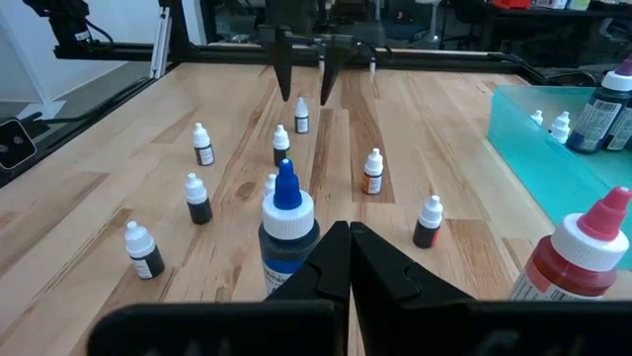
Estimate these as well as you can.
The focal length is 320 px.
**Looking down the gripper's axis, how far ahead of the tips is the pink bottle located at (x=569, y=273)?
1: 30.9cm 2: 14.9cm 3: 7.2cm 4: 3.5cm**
4

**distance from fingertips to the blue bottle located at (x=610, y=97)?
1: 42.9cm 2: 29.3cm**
1

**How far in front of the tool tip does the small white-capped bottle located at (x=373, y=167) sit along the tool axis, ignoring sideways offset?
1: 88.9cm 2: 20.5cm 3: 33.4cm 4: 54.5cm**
2

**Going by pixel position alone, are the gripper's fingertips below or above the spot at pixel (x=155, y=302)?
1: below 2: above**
2

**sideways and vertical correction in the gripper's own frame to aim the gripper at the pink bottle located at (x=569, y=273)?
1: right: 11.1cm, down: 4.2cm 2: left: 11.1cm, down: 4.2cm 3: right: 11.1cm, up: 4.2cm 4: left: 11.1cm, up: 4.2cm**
1

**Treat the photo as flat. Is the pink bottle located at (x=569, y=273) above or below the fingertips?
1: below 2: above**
1

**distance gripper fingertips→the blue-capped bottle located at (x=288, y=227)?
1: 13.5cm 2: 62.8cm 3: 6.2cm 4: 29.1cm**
3

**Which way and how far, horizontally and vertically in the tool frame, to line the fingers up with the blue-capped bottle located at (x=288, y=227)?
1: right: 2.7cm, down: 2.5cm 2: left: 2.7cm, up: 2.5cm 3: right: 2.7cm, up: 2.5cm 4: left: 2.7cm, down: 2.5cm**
4

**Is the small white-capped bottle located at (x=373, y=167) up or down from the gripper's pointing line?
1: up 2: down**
2

